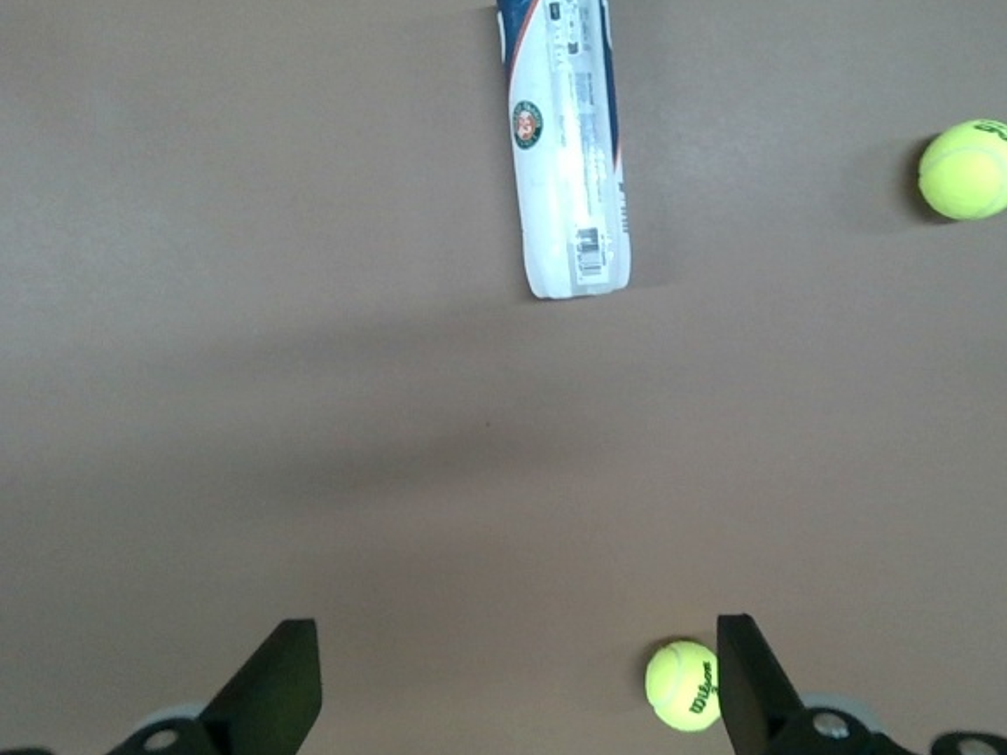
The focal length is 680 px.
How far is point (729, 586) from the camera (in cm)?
57.7
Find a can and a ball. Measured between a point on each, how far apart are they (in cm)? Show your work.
Can: at (553, 6), depth ≈ 41.2 cm
Ball: at (976, 166), depth ≈ 44.5 cm
Gap across the image ≈ 29.4 cm
Depth gap = 44.5 - 41.2 = 3.3 cm
Straight-line distance = √(gap across the image² + depth gap²) = √(29.4² + 3.3²) = 29.6 cm
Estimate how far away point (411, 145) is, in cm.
50.2
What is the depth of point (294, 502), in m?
0.57
